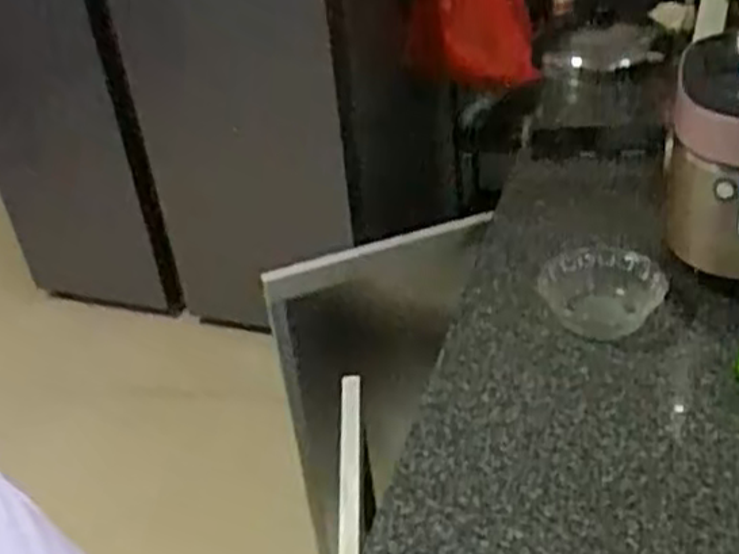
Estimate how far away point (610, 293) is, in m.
0.986
